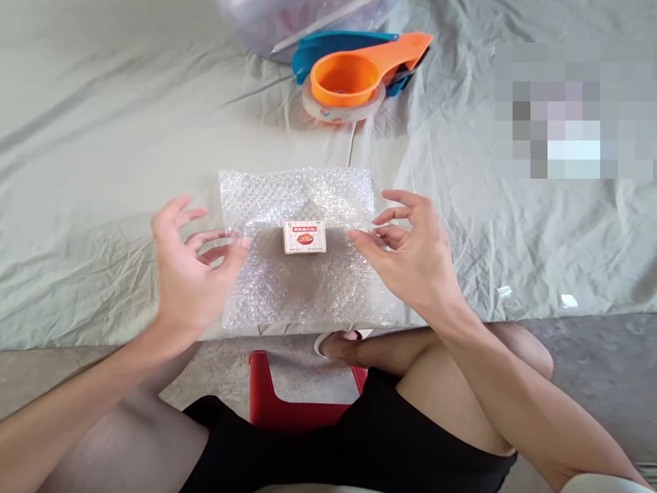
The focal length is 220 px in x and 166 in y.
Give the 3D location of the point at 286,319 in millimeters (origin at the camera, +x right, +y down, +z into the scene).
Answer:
(-51, 115, 250)

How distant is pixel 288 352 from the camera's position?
723mm

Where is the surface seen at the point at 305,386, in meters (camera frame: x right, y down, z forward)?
(-0.083, 0.629, 0.728)

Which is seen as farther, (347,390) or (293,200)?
(347,390)

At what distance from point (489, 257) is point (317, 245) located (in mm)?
237

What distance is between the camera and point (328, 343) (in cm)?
68.5

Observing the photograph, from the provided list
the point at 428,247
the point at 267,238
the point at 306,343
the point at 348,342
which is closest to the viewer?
the point at 428,247

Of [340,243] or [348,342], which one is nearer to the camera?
[340,243]

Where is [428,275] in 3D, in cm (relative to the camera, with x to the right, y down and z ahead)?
(7.7, 3.1, 19.8)

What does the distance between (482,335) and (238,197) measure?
295 mm

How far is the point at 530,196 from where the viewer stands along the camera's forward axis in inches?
14.13

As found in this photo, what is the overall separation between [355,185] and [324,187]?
36 millimetres

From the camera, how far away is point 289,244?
225 millimetres

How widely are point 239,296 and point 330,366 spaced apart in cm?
71.4

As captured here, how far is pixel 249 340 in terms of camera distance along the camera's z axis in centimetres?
69.6

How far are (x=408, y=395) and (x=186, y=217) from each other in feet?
1.543

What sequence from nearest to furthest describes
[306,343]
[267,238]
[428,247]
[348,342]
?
[428,247] < [267,238] < [348,342] < [306,343]

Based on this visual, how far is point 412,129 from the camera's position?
1.075 feet

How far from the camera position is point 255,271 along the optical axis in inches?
9.59

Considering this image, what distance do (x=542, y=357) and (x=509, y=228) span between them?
211 millimetres

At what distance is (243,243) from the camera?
0.203 metres

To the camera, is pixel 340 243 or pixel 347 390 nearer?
pixel 340 243

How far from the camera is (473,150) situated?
34.9cm
